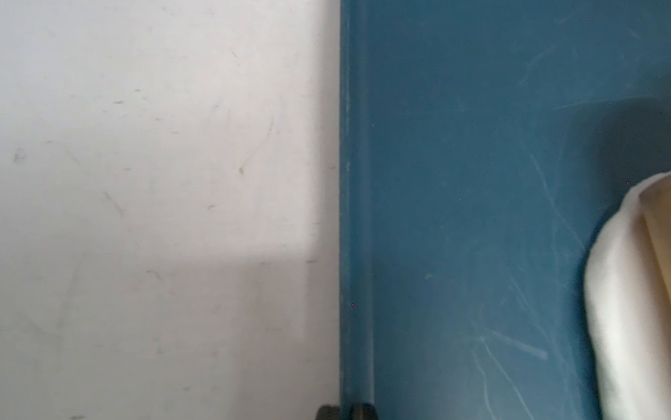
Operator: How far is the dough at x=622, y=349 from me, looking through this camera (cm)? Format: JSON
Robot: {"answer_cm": 8.8}
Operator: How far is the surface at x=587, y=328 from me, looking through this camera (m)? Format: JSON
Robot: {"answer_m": 0.095}
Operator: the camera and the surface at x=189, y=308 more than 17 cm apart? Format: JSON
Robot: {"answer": false}
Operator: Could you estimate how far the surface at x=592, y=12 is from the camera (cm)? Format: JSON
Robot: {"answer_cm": 11.3}
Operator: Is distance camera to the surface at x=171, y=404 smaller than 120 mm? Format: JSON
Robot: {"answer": true}
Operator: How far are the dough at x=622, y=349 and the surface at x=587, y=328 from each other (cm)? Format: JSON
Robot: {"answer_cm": 0.9}
